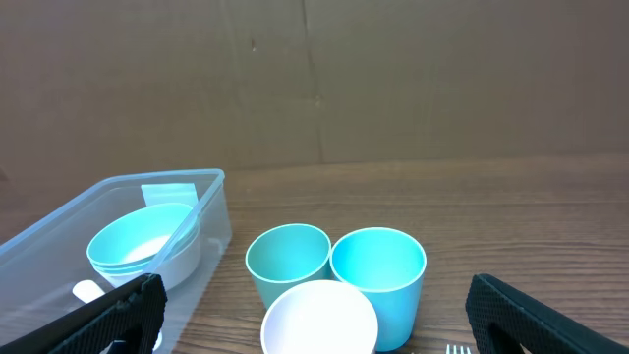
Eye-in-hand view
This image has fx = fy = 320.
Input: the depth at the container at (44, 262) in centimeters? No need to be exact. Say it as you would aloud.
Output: thirty-five centimetres
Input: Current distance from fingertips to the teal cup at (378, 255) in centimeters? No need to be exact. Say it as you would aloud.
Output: twenty-one centimetres
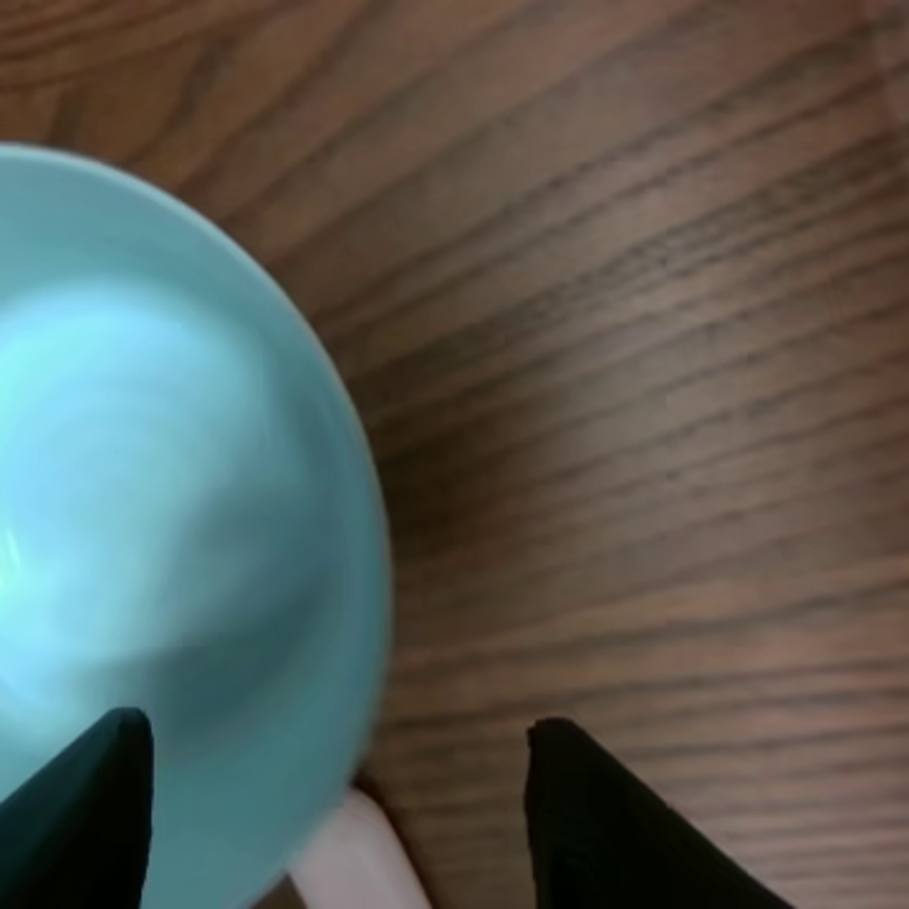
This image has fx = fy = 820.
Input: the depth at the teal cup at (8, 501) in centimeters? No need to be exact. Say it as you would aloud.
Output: seventeen centimetres
